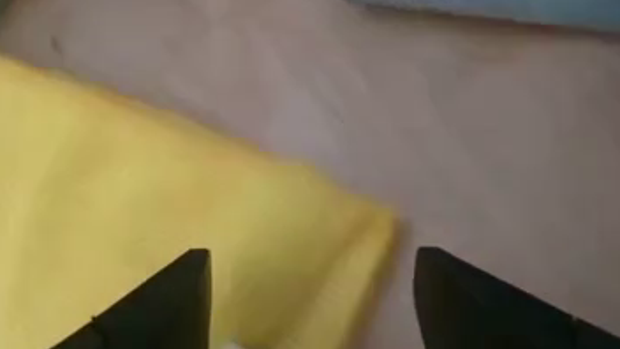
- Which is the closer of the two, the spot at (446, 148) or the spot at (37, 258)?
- The spot at (446, 148)
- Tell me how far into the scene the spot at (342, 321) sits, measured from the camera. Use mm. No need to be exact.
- 124 mm
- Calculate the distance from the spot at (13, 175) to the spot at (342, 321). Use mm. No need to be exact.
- 126 mm
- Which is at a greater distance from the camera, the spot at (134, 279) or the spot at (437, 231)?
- The spot at (134, 279)
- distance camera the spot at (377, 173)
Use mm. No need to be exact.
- 131 mm
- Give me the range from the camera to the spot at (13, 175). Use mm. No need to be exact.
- 183 mm
